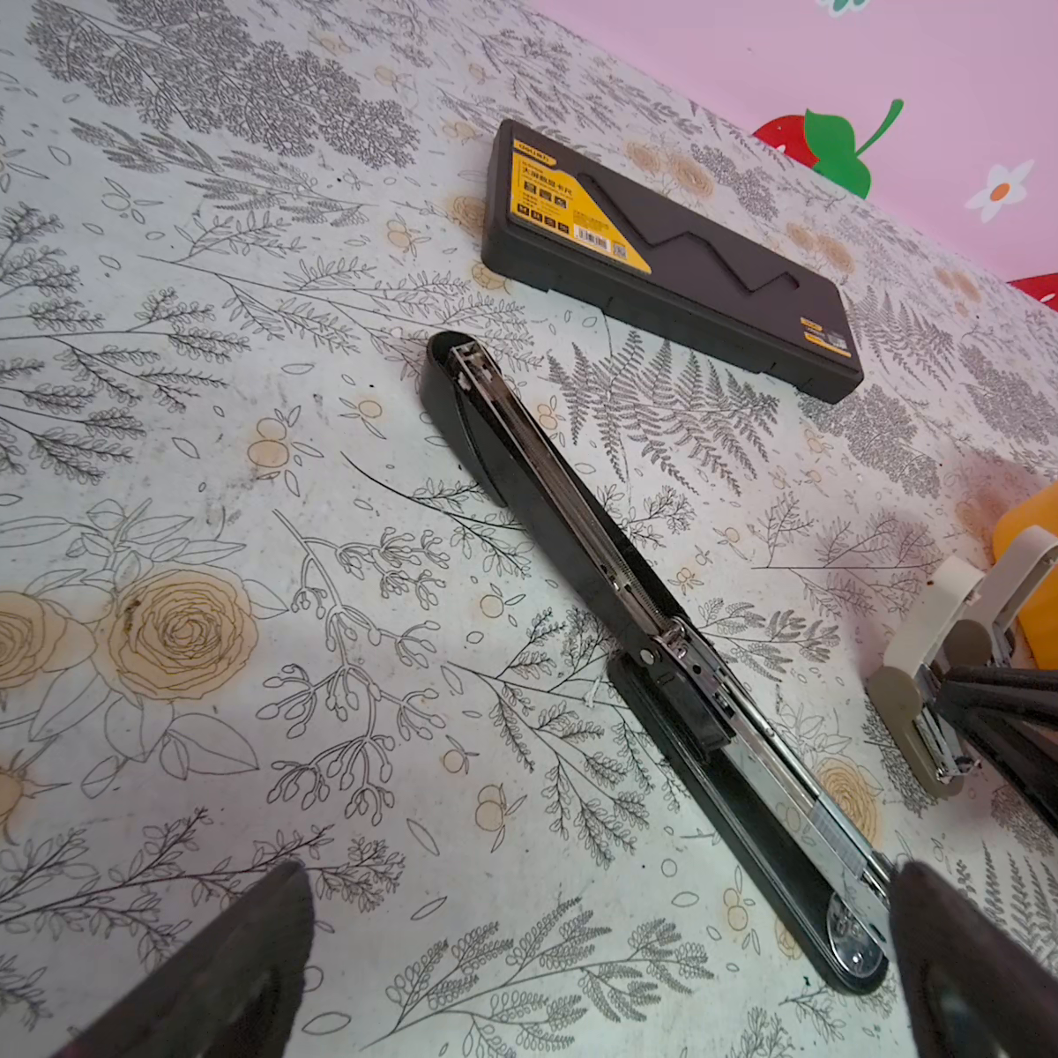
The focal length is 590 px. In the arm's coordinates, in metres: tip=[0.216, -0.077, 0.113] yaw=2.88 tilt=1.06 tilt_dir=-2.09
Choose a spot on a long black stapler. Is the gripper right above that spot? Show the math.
Long black stapler: pixel (809, 857)
Spot straight below the gripper: (447, 914)
Offset right in the image ~ 0.126 m
Offset up in the image ~ 0.017 m
Image right, in the arm's axes = (cos(yaw), sin(yaw)) = (cos(2.88), sin(2.88)) = (-0.966, 0.259)
Image up, in the arm's axes = (-sin(yaw), cos(yaw)) = (-0.259, -0.966)
Move = offset right * image right + offset up * image up = 0.126 * (-0.966, 0.259) + 0.017 * (-0.259, -0.966) = (-0.126, 0.016) m
New position = tip + move = (0.216, -0.077) + (-0.126, 0.016) = (0.090, -0.061) m
Distance to move = sqrt((-0.126)**2 + 0.016**2) = 0.127 m
Lined up (within 0.02 m)? 0.127 >= 0.02, so no
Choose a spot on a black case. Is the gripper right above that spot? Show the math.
Black case: pixel (721, 295)
Spot straight below the gripper: (447, 914)
Offset right in the image ~ 0.115 m
Offset up in the image ~ 0.295 m
Image right, in the arm's axes = (cos(yaw), sin(yaw)) = (cos(2.88), sin(2.88)) = (-0.966, 0.259)
Image up, in the arm's axes = (-sin(yaw), cos(yaw)) = (-0.259, -0.966)
Move = offset right * image right + offset up * image up = 0.115 * (-0.966, 0.259) + 0.295 * (-0.259, -0.966) = (-0.187, -0.255) m
New position = tip + move = (0.216, -0.077) + (-0.187, -0.255) = (0.029, -0.332) m
Distance to move = sqrt((-0.187)**2 + (-0.255)**2) = 0.316 m
Lined up (within 0.02 m)? 0.316 >= 0.02, so no
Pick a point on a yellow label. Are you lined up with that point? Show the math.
Yellow label: pixel (545, 200)
Spot straight below the gripper: (447, 914)
Offset right in the image ~ 0.003 m
Offset up in the image ~ 0.298 m
Image right, in the arm's axes = (cos(yaw), sin(yaw)) = (cos(2.88), sin(2.88)) = (-0.966, 0.259)
Image up, in the arm's axes = (-sin(yaw), cos(yaw)) = (-0.259, -0.966)
Move = offset right * image right + offset up * image up = 0.003 * (-0.966, 0.259) + 0.298 * (-0.259, -0.966) = (-0.080, -0.287) m
New position = tip + move = (0.216, -0.077) + (-0.080, -0.287) = (0.136, -0.364) m
Distance to move = sqrt((-0.080)**2 + (-0.287)**2) = 0.298 m
Lined up (within 0.02 m)? 0.298 >= 0.02, so no
